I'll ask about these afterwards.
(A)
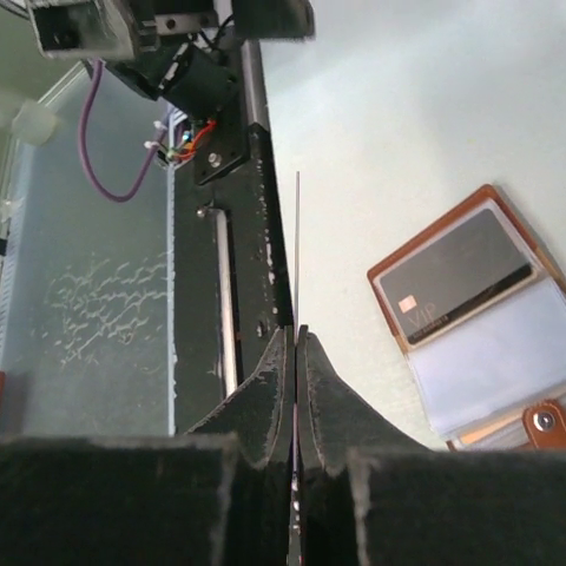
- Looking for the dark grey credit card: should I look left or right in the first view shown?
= right
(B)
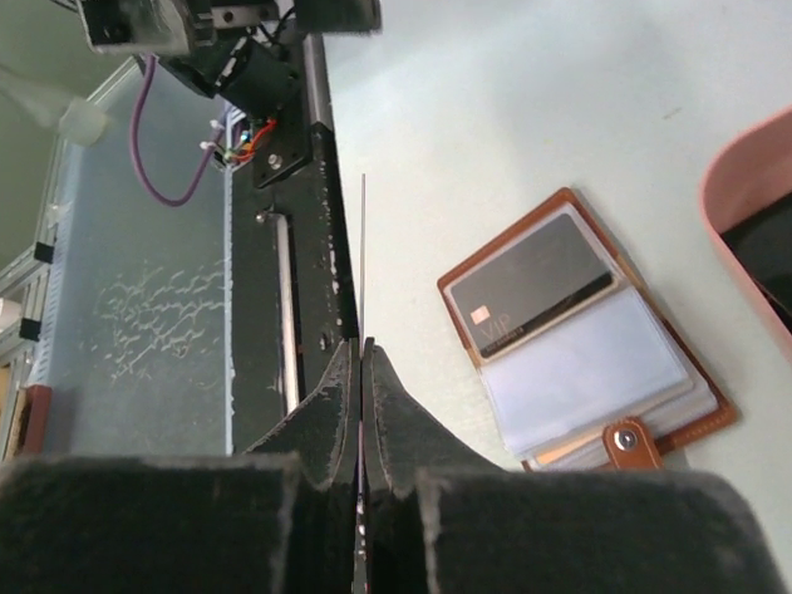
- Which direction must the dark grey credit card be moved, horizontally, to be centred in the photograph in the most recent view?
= left
